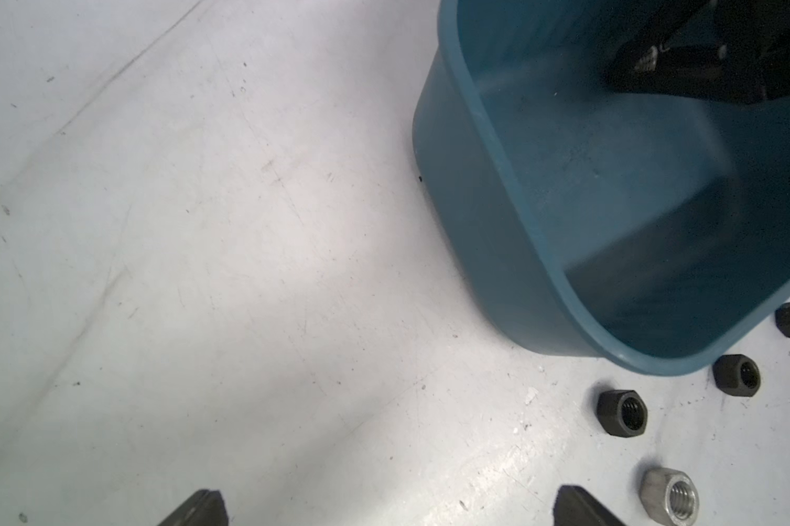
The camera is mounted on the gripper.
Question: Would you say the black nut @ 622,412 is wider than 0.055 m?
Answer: No.

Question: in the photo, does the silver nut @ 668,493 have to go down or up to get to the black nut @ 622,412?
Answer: up

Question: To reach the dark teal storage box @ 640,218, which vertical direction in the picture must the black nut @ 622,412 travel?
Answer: up

